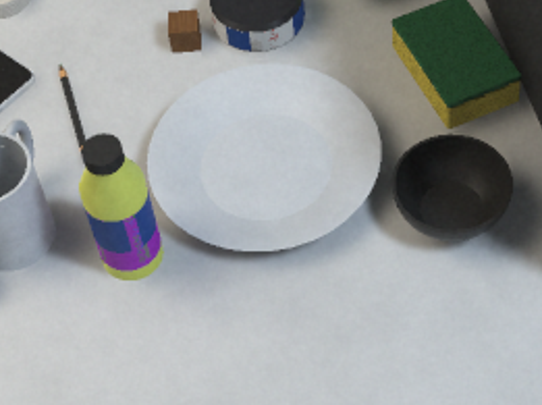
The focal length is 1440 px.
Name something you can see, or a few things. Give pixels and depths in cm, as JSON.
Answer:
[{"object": "sponge", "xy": [455, 61], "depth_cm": 124.1}, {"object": "bowl", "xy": [451, 187], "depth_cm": 120.4}]

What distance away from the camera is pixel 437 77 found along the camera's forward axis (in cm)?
123.2

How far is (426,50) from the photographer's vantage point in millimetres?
1251

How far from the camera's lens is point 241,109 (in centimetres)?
126.7

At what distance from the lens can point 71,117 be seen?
1281mm

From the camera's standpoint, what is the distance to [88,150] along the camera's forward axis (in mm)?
1081

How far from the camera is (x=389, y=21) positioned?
132.2 cm

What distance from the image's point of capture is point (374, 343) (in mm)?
1131

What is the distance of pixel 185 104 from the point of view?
1.260 m
